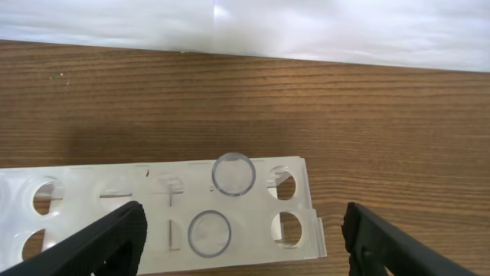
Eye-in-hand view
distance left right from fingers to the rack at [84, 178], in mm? 84 to the left
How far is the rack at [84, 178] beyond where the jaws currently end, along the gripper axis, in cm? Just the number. 3.0
